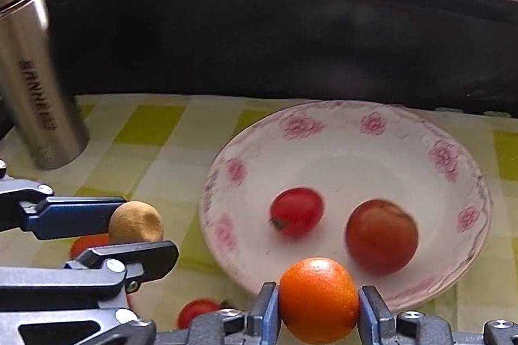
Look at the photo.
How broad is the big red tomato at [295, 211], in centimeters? About 3.3 cm
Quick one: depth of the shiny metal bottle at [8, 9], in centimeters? About 21.1 cm
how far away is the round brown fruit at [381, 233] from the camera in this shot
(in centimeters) About 21.4 cm
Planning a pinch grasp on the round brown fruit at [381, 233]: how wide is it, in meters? About 0.041 m
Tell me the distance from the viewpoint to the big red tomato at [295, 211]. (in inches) About 9.5 in
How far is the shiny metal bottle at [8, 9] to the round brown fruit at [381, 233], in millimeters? About 301 mm
